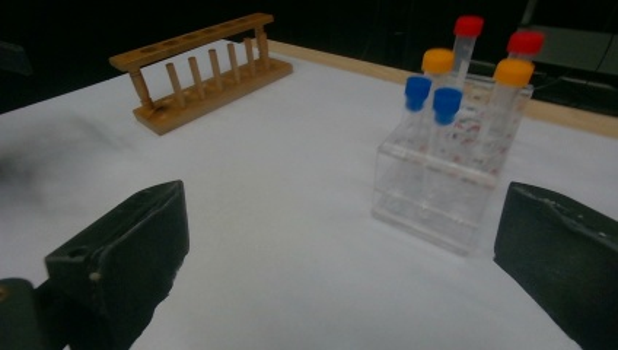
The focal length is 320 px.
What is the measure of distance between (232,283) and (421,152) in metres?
0.166

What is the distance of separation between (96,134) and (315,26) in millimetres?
1422

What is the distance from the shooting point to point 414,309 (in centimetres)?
20.8

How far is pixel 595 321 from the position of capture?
0.209 feet

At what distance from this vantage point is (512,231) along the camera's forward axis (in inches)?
3.24

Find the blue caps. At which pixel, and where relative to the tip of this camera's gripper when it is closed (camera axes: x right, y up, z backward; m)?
[446,104], offset (0.073, 0.048, -0.075)

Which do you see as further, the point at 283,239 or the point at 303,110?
the point at 303,110

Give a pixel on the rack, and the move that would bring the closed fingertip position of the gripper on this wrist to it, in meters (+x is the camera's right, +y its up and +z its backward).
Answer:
(445, 187), offset (0.085, -0.002, -0.105)

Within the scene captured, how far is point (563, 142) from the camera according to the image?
0.340 m

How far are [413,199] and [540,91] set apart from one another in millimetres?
1888

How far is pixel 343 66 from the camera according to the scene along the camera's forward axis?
0.587 meters

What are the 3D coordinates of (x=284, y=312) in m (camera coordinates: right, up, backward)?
(-0.016, -0.093, -0.212)

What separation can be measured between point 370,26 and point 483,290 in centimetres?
156.5

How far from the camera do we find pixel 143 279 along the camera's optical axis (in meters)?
0.067

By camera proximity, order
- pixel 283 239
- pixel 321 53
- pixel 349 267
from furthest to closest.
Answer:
1. pixel 321 53
2. pixel 283 239
3. pixel 349 267

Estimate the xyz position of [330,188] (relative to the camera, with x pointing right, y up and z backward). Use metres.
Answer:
(0.021, -0.014, -0.305)

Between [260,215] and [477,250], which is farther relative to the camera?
[260,215]

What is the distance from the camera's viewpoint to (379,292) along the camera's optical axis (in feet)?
0.720

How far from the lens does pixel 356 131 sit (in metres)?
0.378
